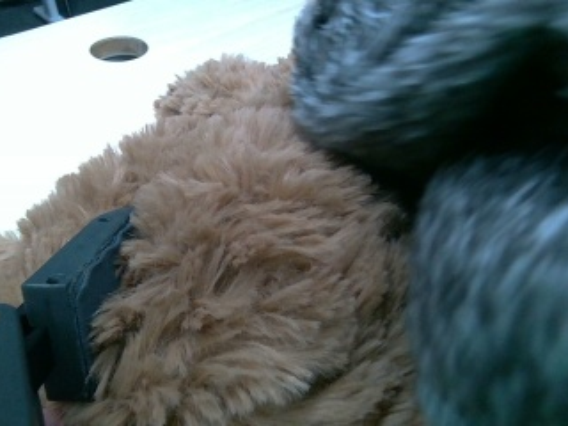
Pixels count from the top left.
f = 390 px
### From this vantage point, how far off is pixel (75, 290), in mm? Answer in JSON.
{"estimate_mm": 63}

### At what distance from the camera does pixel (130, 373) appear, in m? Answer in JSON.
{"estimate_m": 0.066}

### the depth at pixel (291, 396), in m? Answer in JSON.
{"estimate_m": 0.067}

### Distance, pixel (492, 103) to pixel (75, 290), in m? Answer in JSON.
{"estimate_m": 0.089}

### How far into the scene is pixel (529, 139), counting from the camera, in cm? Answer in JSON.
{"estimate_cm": 8.1}

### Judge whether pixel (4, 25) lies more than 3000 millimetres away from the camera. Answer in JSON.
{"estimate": false}

